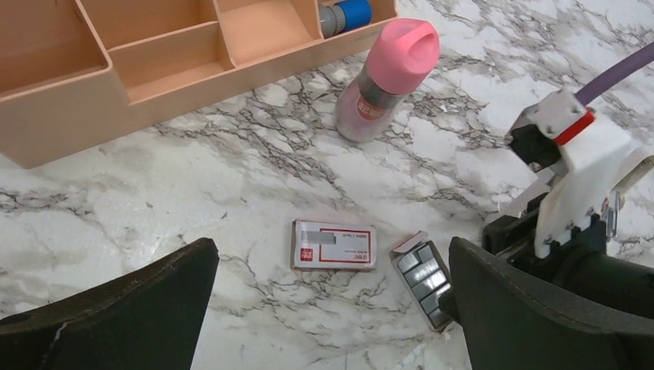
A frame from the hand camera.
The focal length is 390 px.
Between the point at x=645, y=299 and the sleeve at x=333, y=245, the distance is 0.204 m.
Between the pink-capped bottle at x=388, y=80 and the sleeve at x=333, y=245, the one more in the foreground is the pink-capped bottle.
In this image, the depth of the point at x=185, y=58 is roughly 0.314 m.
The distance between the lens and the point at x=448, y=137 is 0.392 m.
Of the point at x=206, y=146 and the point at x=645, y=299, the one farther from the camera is the point at x=206, y=146.
